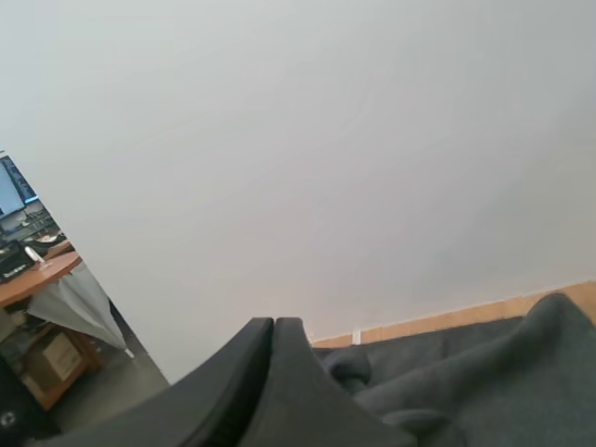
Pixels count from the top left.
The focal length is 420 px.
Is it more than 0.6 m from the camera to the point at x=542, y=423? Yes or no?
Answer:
No
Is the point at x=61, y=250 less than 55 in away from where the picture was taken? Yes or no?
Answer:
No
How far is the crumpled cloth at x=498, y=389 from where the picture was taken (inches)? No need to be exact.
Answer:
14 in
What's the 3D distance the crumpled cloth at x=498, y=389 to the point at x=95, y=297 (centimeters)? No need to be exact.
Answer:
226 cm
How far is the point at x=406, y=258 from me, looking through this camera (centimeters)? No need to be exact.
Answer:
55 cm
